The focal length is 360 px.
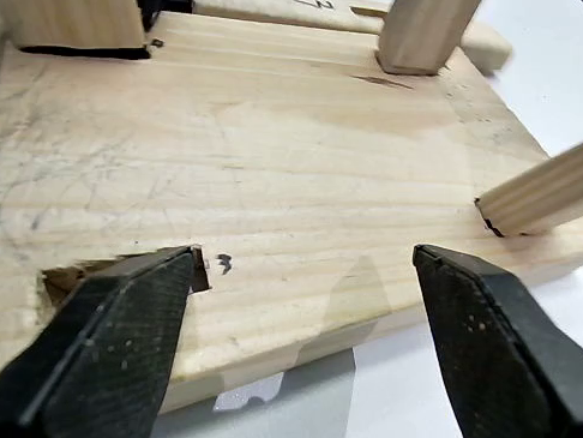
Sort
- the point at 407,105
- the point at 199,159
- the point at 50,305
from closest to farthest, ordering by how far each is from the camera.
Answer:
the point at 50,305 < the point at 199,159 < the point at 407,105

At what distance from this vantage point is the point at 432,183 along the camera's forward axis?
6.24 inches

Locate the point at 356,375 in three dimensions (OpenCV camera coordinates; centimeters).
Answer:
(2.4, 5.7, 13.1)

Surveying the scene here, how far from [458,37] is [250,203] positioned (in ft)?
0.53

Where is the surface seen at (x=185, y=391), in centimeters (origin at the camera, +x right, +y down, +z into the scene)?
(-2.9, 4.8, 9.8)

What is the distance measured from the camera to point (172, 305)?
0.275 feet

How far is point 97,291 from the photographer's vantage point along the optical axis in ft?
0.22

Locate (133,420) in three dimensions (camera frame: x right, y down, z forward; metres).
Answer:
(-0.030, 0.038, 0.067)

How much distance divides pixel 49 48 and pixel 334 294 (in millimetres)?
139

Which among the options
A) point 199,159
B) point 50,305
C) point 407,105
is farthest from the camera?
point 407,105

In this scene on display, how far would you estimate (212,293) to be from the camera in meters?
0.10

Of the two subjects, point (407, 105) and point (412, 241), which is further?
point (407, 105)

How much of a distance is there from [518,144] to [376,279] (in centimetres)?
13.6

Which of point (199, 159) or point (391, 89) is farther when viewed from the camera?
point (391, 89)

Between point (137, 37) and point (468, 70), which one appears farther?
point (468, 70)

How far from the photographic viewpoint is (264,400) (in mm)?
118

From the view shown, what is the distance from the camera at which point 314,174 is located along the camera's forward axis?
14.1cm

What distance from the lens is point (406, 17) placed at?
7.47 inches

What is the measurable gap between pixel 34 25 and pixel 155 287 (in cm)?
11.8

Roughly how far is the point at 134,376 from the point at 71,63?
0.13 metres

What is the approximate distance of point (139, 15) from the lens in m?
0.14

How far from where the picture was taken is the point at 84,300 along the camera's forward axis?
6.5 centimetres
